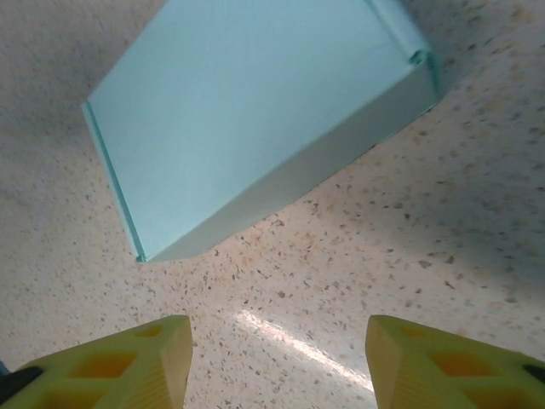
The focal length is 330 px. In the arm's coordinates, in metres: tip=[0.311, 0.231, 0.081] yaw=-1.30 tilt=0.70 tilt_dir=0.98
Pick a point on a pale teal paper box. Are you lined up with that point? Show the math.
Pale teal paper box: pixel (239, 101)
Spot straight below the gripper: (351, 288)
Gap right in the picture ≈ -0.030 m
Gap up in the picture ≈ 0.079 m
Picture right, in the arm's axes = (cos(yaw), sin(yaw)) = (cos(-1.30), sin(-1.30)) = (0.267, -0.964)
Picture up, in the arm's axes = (-sin(yaw), cos(yaw)) = (0.964, 0.267)
Move = gap right × picture right + gap up × picture up = -0.030 × (0.267, -0.964) + 0.079 × (0.964, 0.267) = (0.068, 0.050) m
New position = tip + move = (0.311, 0.231) + (0.068, 0.050) = (0.379, 0.281) m
Distance to move = √(0.068² + 0.050²) = 0.084 m
Lined up (within 0.02 m)? 0.084 ≥ 0.02, so no
